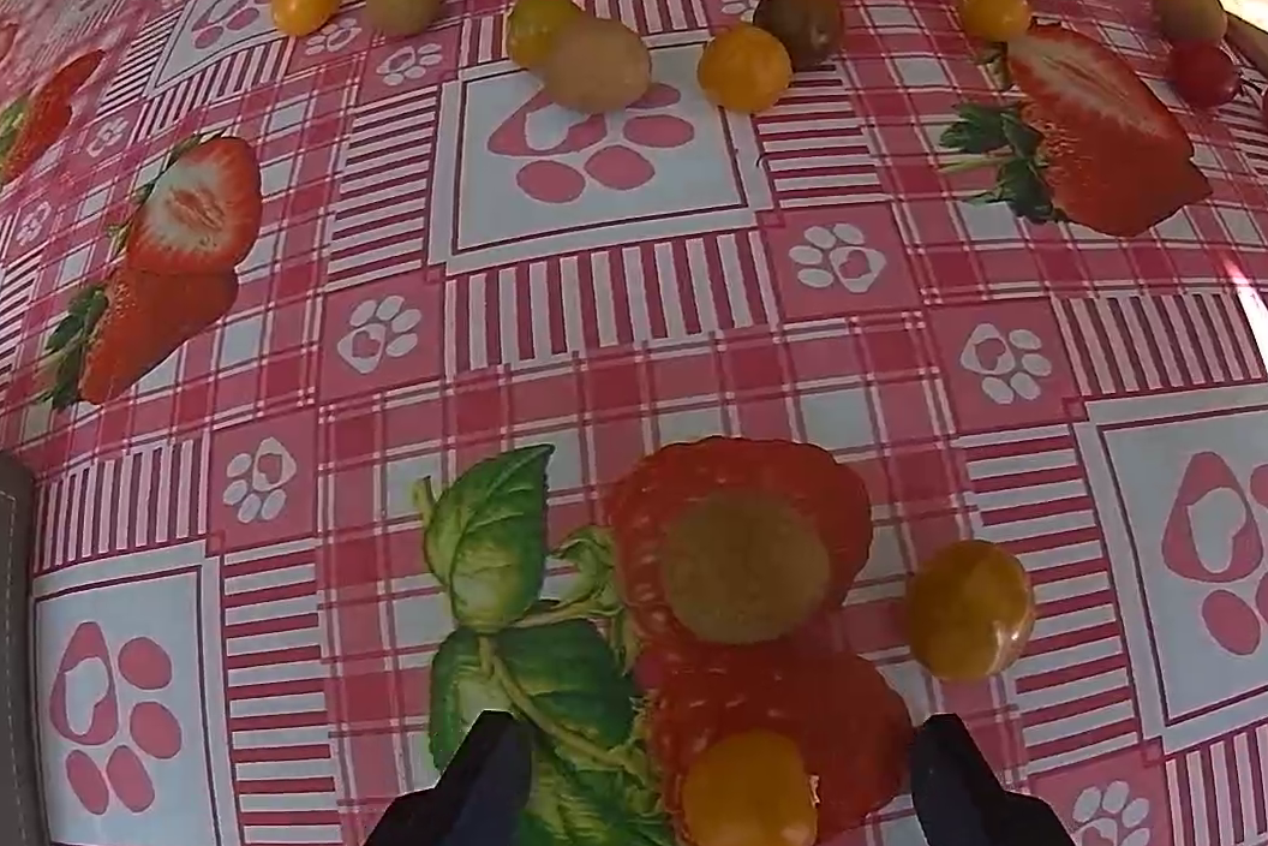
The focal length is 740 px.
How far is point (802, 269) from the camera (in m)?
0.144
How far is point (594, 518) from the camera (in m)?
0.132
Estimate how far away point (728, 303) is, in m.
0.143
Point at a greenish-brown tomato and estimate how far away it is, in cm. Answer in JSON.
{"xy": [743, 567], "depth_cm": 11.2}
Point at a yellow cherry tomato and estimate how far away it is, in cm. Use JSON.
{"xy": [749, 798], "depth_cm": 10.6}
